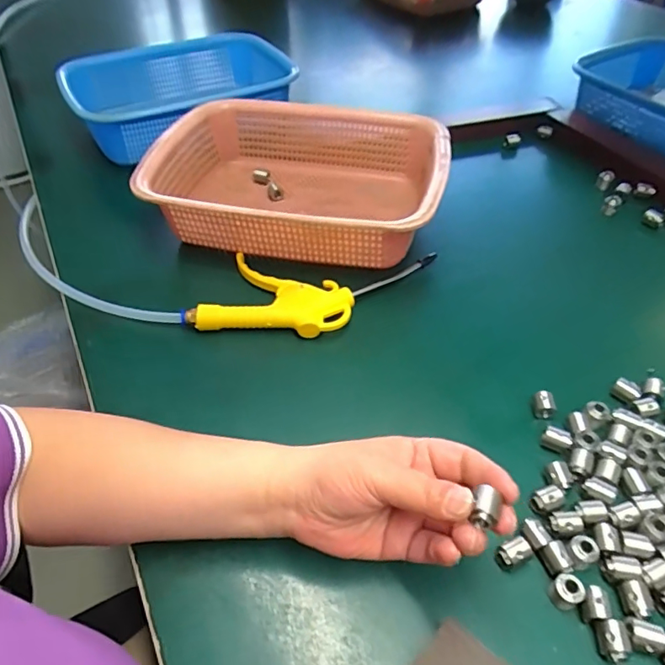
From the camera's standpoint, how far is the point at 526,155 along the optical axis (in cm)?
66.3

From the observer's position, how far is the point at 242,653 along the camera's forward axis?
0.289 metres

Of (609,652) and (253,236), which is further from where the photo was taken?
(253,236)

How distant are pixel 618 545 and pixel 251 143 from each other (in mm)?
560

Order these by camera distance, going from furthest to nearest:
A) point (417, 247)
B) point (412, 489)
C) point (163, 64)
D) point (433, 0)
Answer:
point (433, 0)
point (163, 64)
point (417, 247)
point (412, 489)

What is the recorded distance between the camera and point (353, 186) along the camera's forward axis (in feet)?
2.072

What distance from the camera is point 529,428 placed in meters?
0.392

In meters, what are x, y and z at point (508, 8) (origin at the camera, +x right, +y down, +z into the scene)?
(0.344, -0.634, 1.010)

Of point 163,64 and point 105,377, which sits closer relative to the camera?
point 105,377

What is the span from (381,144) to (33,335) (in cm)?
101.7

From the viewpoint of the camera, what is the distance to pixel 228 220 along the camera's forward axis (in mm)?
481

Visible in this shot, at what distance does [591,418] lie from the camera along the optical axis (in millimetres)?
384

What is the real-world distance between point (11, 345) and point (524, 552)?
125.8 cm

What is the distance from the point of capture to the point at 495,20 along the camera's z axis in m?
1.026

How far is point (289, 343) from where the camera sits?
45.9 centimetres

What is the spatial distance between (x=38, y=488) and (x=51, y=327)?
1.073m

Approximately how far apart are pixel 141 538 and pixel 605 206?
1.832 feet

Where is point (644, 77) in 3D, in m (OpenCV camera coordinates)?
(0.439, -0.359, 0.726)

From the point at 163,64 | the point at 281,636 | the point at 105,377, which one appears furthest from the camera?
the point at 163,64

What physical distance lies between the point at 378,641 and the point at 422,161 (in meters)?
0.469

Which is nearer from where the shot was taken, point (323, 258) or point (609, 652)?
point (609, 652)

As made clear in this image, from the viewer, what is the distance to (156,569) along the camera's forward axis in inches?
12.73

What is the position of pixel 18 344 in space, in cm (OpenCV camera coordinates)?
(-74.1, 2.9, 121.6)
